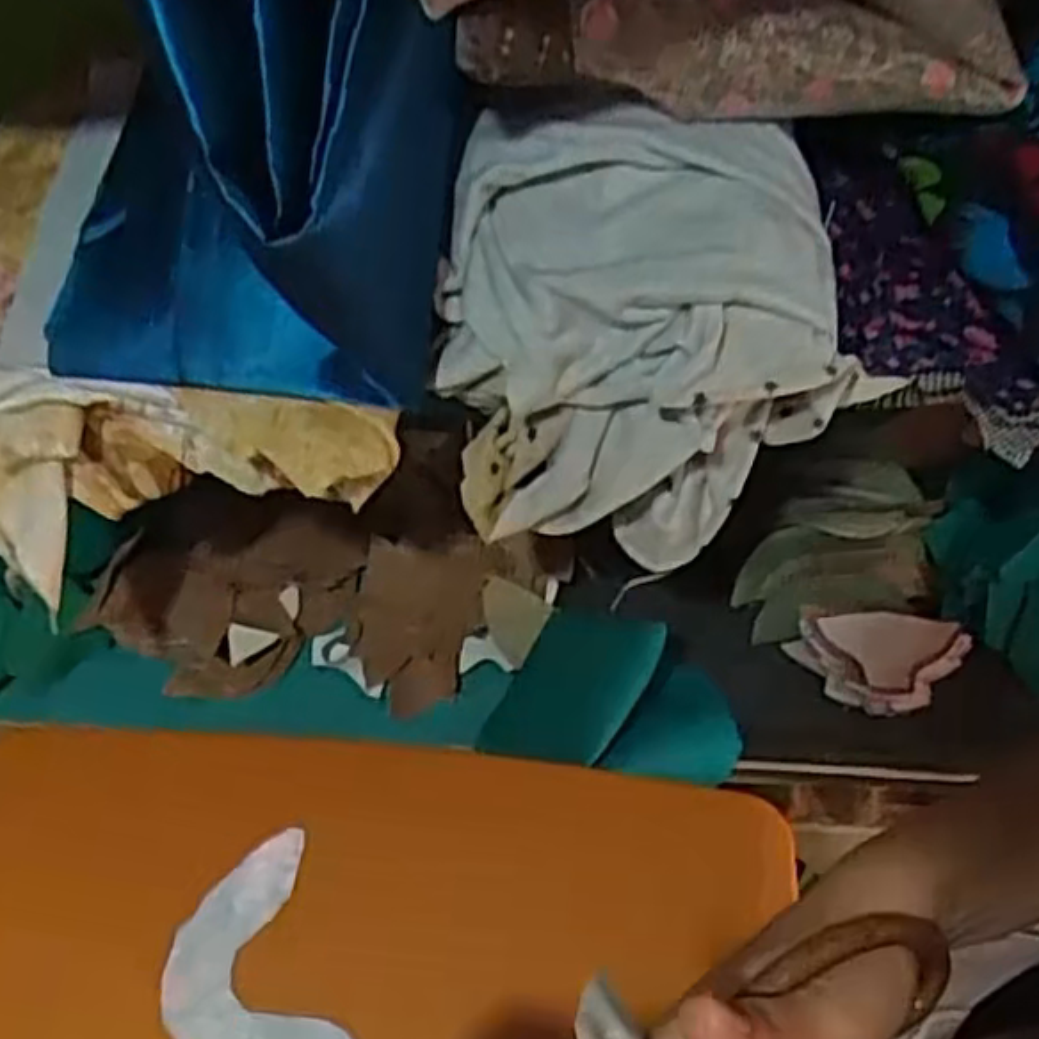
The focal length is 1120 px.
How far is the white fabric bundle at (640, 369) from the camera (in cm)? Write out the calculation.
Endpoints: (434, 381), (903, 384)
Real size ≈ 23.1 cm
Size in pixels = √((903 - 434)² + (384 - 381)²) = 469 px
Distance from the camera = focal length × real size / size in pixels = 1120 × 23.1 / 469 = 55.2 cm
